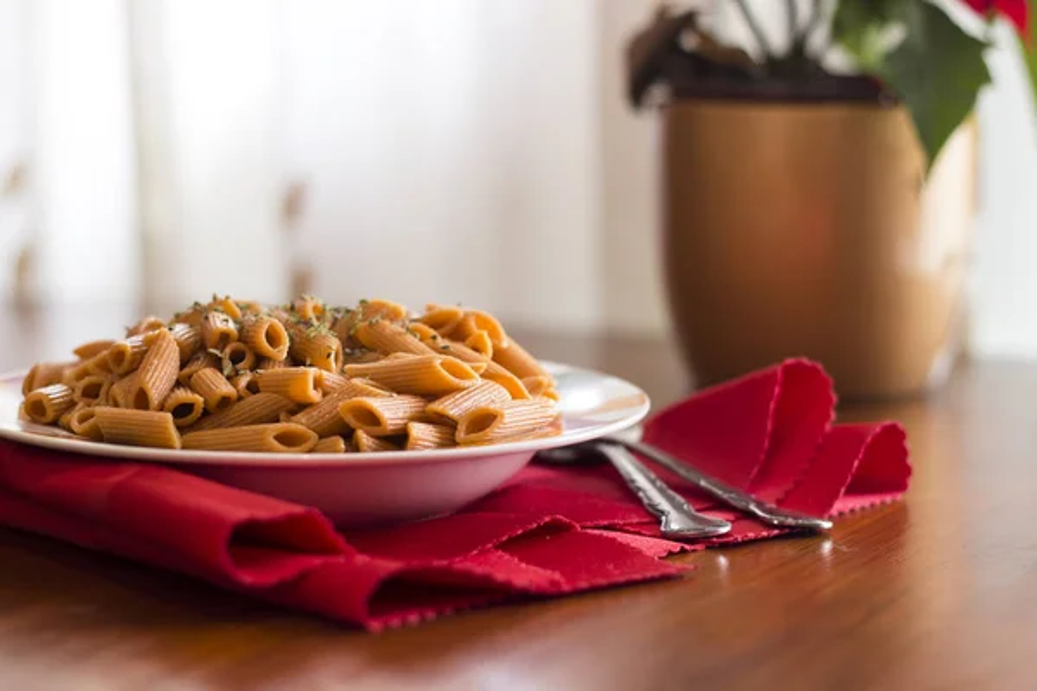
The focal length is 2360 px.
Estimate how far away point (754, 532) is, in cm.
85.2
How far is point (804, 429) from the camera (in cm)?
94.7
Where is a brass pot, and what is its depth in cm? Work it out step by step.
Location: (814, 242)
Endpoints: (666, 173), (960, 308)
Size in the image = √((960 − 666)² + (308 − 173)²) = 324 px
Real size ≈ 15.9 cm
Distance = focal length × real size / size in the image = 2360 × 15.9 / 324 = 115.8 cm
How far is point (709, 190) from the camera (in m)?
1.176
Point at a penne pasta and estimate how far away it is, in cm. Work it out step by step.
Location: (299, 379)
Endpoints: (25, 384), (548, 379)
Size in the image = √((548 − 25)² + (384 − 379)²) = 523 px
Real size ≈ 18.8 cm
Distance = focal length × real size / size in the image = 2360 × 18.8 / 523 = 84.8 cm
